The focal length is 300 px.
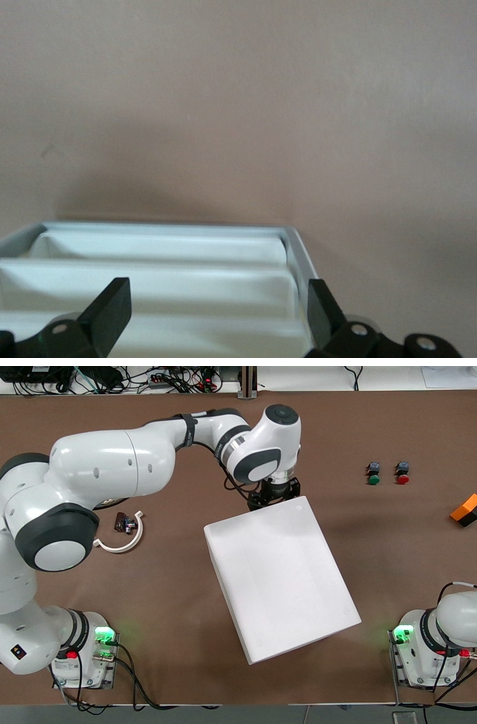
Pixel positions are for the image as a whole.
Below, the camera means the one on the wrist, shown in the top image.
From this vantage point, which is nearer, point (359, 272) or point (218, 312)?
point (218, 312)

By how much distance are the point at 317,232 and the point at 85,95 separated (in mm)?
282

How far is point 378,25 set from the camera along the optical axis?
0.28 m

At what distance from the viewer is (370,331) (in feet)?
0.34

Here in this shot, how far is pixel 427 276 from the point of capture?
1.114 ft

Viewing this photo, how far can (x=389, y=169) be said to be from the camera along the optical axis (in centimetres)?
31.1

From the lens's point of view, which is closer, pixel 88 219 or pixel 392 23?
pixel 392 23

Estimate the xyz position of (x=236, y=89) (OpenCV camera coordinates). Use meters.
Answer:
(-0.002, -0.087, 0.297)

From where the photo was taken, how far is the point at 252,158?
31.3 centimetres

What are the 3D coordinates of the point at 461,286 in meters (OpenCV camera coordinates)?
(0.256, 0.124, 0.341)

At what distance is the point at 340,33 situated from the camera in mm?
281

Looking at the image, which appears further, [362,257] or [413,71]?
[362,257]

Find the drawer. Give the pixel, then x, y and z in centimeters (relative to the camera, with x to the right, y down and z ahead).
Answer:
(162,287), at (-6.4, 9.1, 25.0)

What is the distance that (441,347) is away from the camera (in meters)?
0.09

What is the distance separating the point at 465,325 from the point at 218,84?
0.40 m

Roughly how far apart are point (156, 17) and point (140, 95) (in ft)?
0.24

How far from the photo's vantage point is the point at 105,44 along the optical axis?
0.29m

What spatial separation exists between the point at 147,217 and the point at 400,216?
27.5 centimetres
